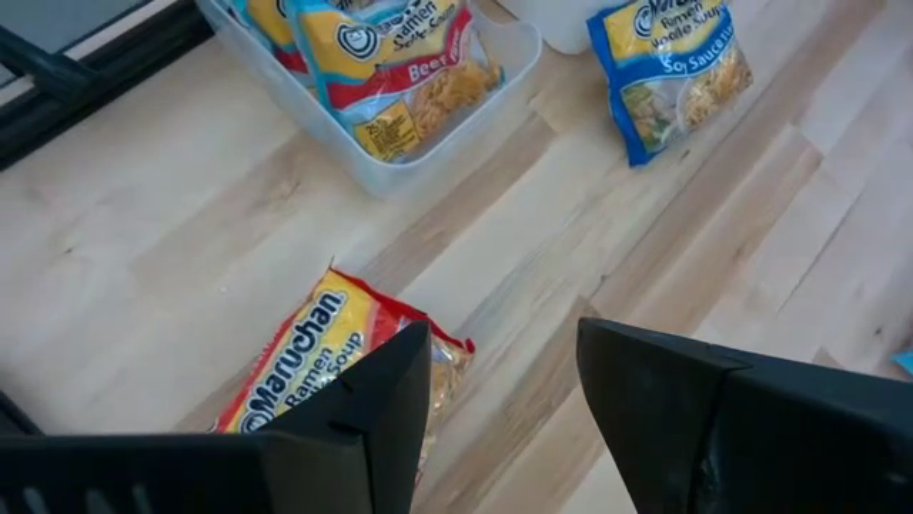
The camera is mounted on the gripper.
**Question:** Where should a robot be, left or right of the Maruchan noodle packet at (664, 40), to pull it away from the side edge of the picture it's nearest?
(A) left
(B) right
**Answer:** A

**Question:** After rotating the image a quarter turn to the left, would the Maruchan noodle packet at (664, 40) sit above or below the red Maruchan packet at (347, 320)?
(A) above
(B) below
**Answer:** A

**Question:** Would a small rightward step of the gripper, as seen by the wrist camera, shrink its side-to-side gap to the red Maruchan packet at (347, 320)?
(A) no
(B) yes
**Answer:** A

